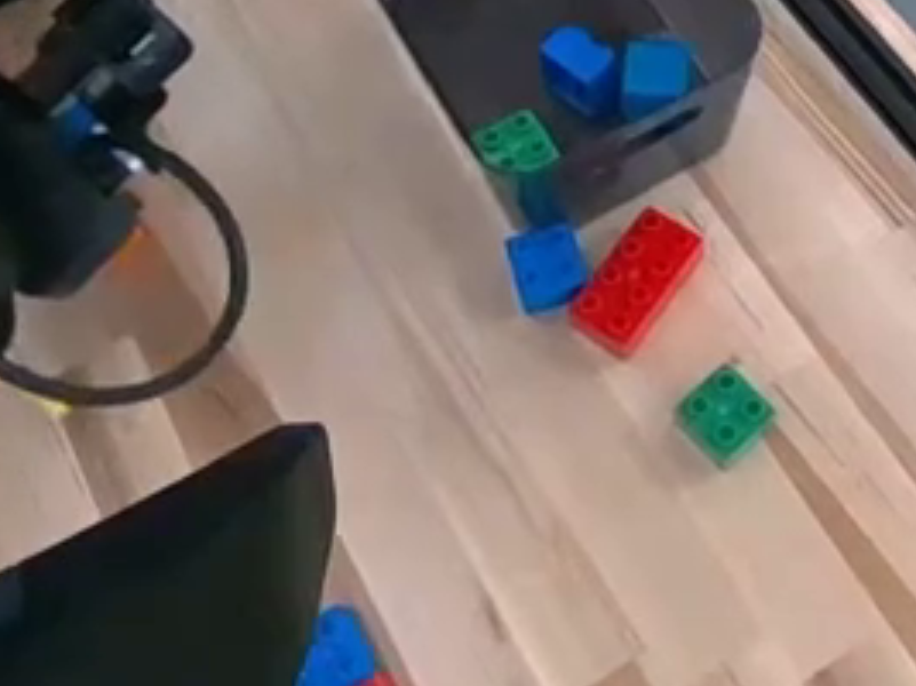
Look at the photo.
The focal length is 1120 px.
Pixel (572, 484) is 0.000 m above the table.
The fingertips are 0.374 m off the table.
